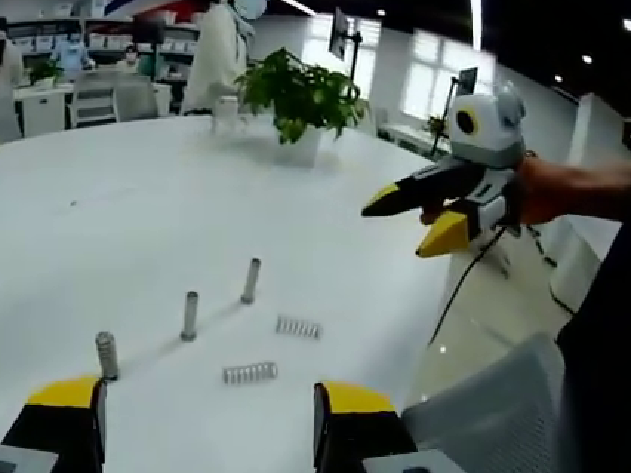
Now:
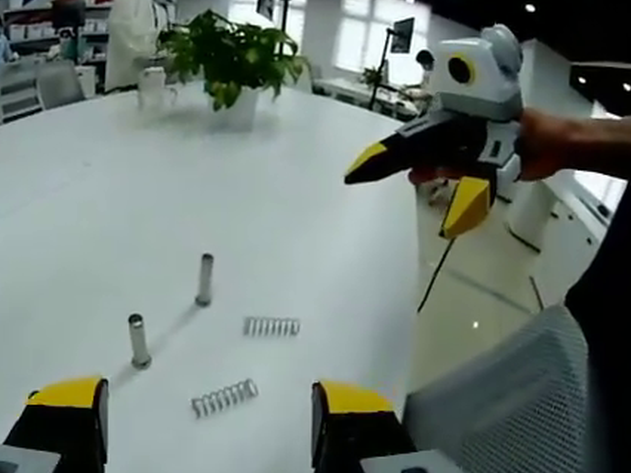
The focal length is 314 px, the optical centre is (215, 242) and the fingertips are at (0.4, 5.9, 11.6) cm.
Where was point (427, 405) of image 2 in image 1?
[424, 413]
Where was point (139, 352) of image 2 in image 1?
[189, 326]
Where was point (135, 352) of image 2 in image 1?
[185, 325]
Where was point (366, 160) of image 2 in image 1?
[381, 198]
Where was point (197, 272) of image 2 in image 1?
[246, 273]
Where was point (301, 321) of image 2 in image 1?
[324, 327]
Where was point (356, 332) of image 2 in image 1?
[370, 346]
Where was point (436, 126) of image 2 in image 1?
[446, 171]
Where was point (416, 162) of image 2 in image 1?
[426, 202]
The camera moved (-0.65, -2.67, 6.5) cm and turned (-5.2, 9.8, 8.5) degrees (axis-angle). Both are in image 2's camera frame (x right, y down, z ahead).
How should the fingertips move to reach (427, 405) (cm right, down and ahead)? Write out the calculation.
Same point in image 1: (424, 413)
Lens distortion: too large to triangulate
Estimated depth ≈ 20.4 cm
Right of the camera ≈ 18.8 cm
Down from the camera ≈ 14.5 cm
Offset = (right, down, depth) − fingertips = (18.8, 14.5, 20.4) − (0.4, 5.9, 11.6) = (18.4, 8.6, 8.8) cm
Would the fingertips close on that exact spot? no
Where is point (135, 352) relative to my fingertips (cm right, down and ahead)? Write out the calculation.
Same point in image 1: (185, 325)
Lens distortion: too large to triangulate
Estimated depth ≈ 23.3 cm
Right of the camera ≈ -6.3 cm
Down from the camera ≈ 8.7 cm
Offset = (right, down, depth) − fingertips = (-6.3, 8.7, 23.3) − (0.4, 5.9, 11.6) = (-6.7, 2.8, 11.7) cm
Would the fingertips close on that exact spot? no
